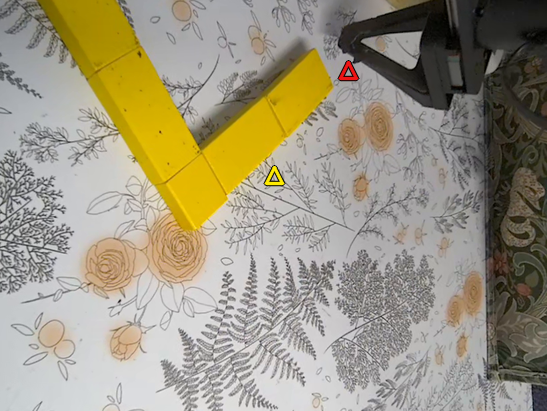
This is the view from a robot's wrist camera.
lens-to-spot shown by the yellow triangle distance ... 31 centimeters
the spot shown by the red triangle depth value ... 37 centimeters
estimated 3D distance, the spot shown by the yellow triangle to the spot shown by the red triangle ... 11 centimeters
